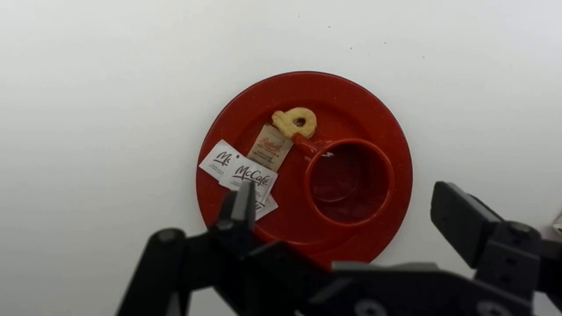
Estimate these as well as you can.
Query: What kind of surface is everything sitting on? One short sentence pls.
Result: Everything sits on a plain, white, smooth-looking surface.
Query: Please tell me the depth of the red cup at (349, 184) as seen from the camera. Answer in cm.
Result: 40.1
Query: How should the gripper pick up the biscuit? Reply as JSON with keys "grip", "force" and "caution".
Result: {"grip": "pinch by the outer edges", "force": "light", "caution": "it may crumble, and the cup's handle is right beside it"}
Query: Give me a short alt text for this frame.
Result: Cup, packets and biscuit on a plate
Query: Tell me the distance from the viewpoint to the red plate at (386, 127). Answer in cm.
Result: 37.8
